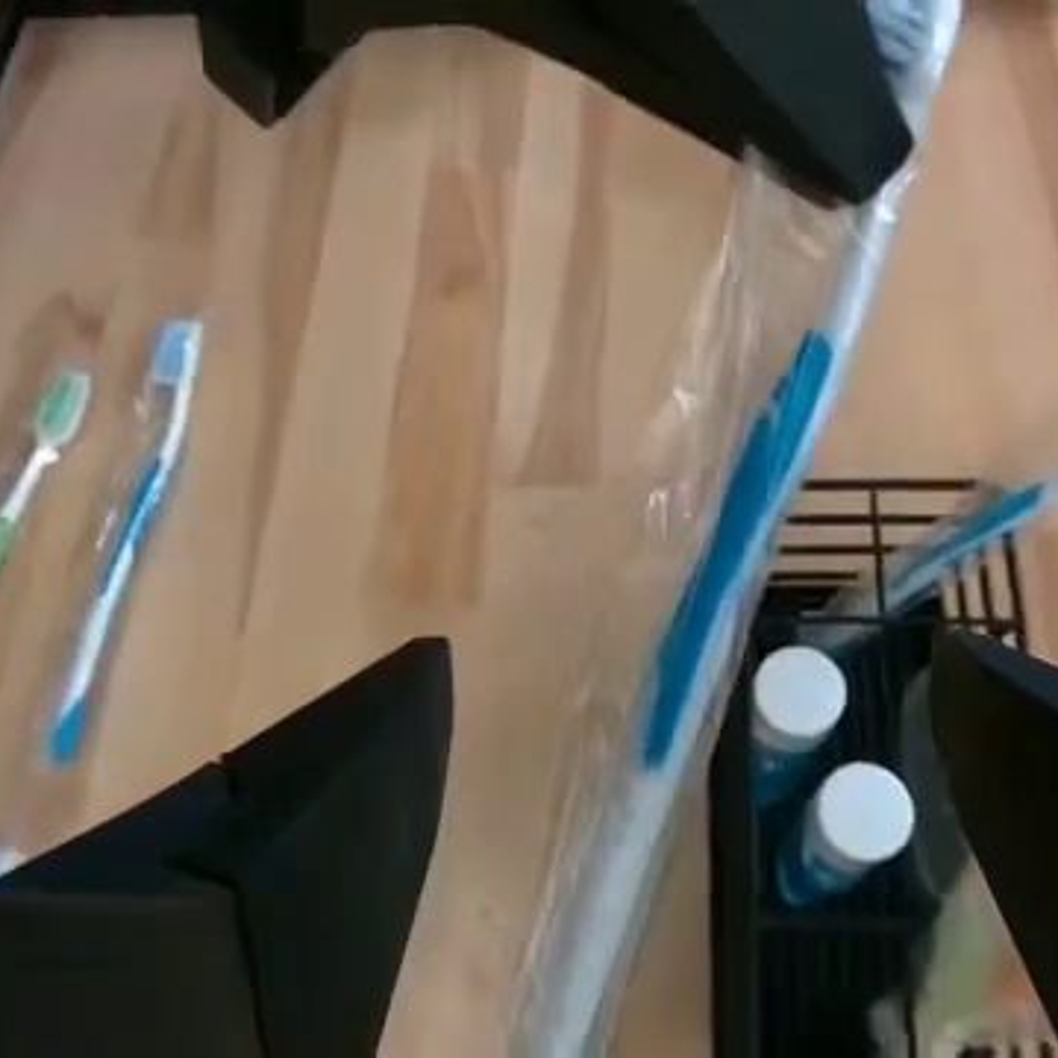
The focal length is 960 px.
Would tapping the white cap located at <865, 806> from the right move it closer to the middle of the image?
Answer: yes
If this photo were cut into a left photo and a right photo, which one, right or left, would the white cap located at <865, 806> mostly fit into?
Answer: right
